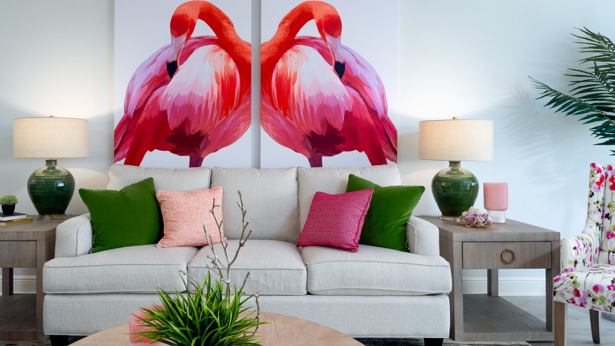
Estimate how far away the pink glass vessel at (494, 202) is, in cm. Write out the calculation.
Edge pixels: (495, 182), (496, 222)
Actual size ≈ 25.3 cm
Size in pixels = √((496 − 495)² + (222 − 182)²) = 40 px
Focal length ≈ 400 px
Distance = focal length × actual size ÷ size in pixels = 400 × 25.3 ÷ 40 = 253.0 cm
